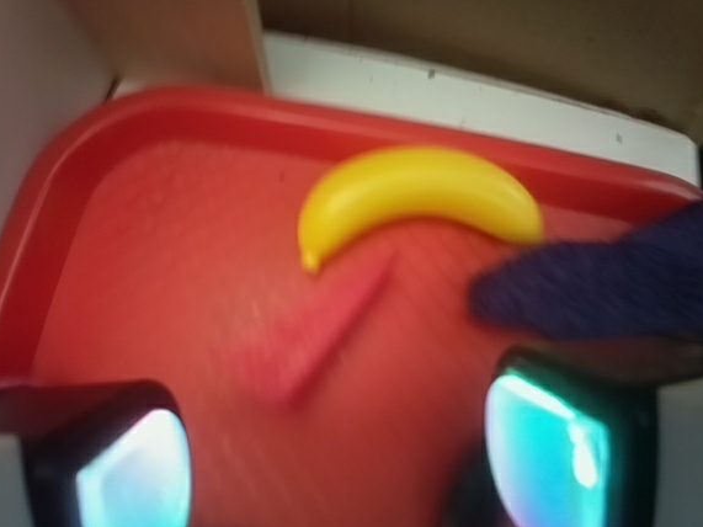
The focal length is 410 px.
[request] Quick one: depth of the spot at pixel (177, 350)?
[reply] 14.2 cm
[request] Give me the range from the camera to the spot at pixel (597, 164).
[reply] 15.6 cm
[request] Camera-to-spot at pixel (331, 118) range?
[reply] 15.2 cm
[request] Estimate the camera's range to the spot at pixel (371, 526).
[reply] 13.1 cm
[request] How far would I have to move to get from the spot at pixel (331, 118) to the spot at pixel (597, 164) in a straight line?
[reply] 10.5 cm
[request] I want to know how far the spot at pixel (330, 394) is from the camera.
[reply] 14.2 cm
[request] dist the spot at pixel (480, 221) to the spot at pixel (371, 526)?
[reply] 11.2 cm
